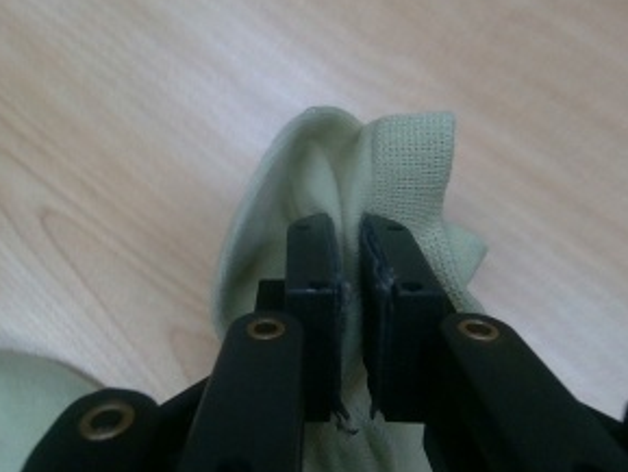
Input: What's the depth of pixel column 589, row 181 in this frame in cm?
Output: 17.2cm
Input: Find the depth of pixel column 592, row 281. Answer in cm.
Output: 16.0cm
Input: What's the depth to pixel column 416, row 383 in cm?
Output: 7.7cm
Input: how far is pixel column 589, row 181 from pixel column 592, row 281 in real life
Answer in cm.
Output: 3.7cm
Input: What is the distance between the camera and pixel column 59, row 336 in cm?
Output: 13.9cm
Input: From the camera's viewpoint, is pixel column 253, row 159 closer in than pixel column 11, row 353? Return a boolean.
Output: False
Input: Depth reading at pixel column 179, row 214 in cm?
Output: 15.4cm
